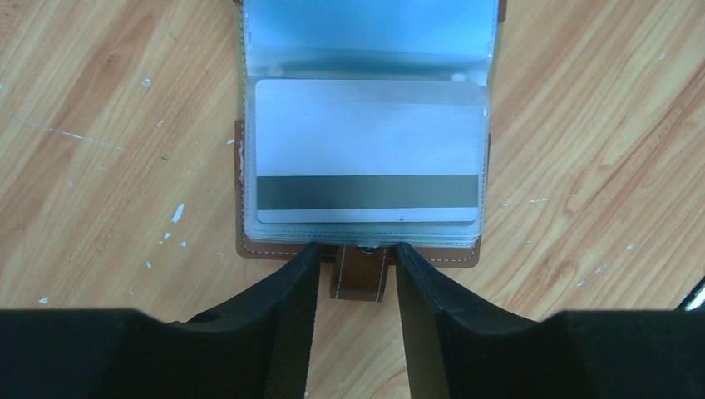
What depth does the camera see the point at (594, 27) at?
[a] 0.073 m
[b] 0.149 m
[c] 0.036 m
Answer: [b]
Estimate depth: the whitish-grey credit card located at (367, 149).
[a] 0.034 m
[b] 0.136 m
[c] 0.017 m
[d] 0.068 m
Answer: [b]
What depth does the camera see the brown snap strap located at (359, 274) at?
[a] 0.031 m
[b] 0.146 m
[c] 0.015 m
[d] 0.068 m
Answer: [b]
farther from camera: the point at (381, 189) or the point at (664, 236)?
[a] the point at (381, 189)
[b] the point at (664, 236)
Answer: [b]
Give me the direct distance from the whitish-grey credit card located at (367, 149) to the brown snap strap located at (359, 274).
[a] 0.035 m
[b] 0.051 m
Answer: [b]
The point at (65, 143) — depth?
[a] 0.067 m
[b] 0.213 m
[c] 0.145 m
[d] 0.098 m
Answer: [c]
How far does the camera sit from the point at (230, 262)?
[a] 0.155 m
[b] 0.229 m
Answer: [a]
What's the range from the camera to the point at (342, 174)?
[a] 0.283 m
[b] 0.137 m
Answer: [b]
